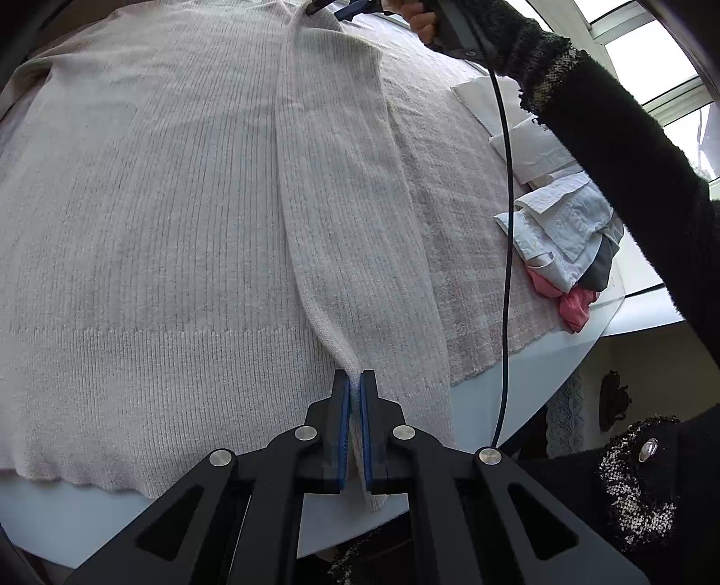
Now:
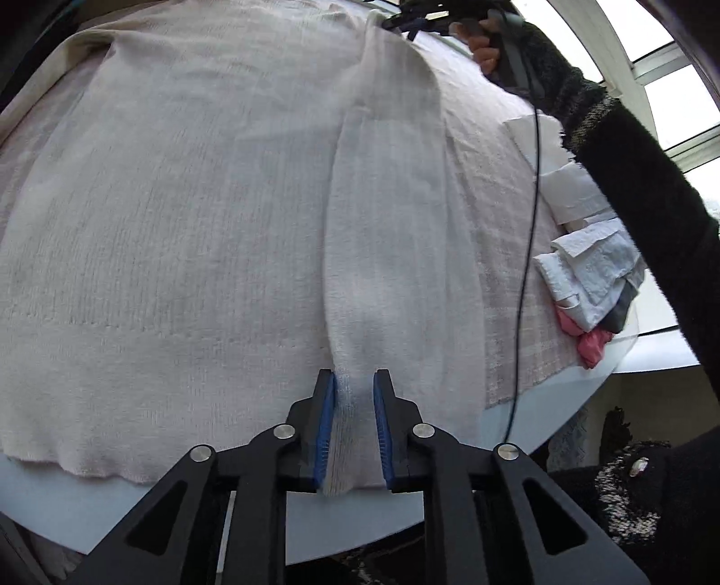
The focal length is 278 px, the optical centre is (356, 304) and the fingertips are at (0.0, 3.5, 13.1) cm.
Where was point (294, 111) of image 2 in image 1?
[213, 100]
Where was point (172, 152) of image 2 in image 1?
[89, 157]
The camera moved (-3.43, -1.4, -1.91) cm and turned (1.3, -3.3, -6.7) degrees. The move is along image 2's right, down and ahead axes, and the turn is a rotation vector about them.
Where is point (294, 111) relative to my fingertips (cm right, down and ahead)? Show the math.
Match in image 1: (213, 100)
Lens distortion: too large to triangulate
Depth by eye ≈ 16.1 cm
Right of the camera ≈ -4.5 cm
Down from the camera ≈ -14.0 cm
Offset = (right, down, depth) − fingertips = (-4.5, -14.0, 16.1) − (0.0, 3.5, 13.1) = (-4.5, -17.5, 3.0) cm
If I closed now, would that point be between the fingertips? no
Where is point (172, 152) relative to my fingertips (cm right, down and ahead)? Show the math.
Match in image 1: (89, 157)
Lens distortion: too large to triangulate
Depth by eye ≈ 11.8 cm
Right of the camera ≈ -10.8 cm
Down from the camera ≈ -9.0 cm
Offset = (right, down, depth) − fingertips = (-10.8, -9.0, 11.8) − (0.0, 3.5, 13.1) = (-10.8, -12.5, -1.3) cm
If I closed now, would that point be between the fingertips? no
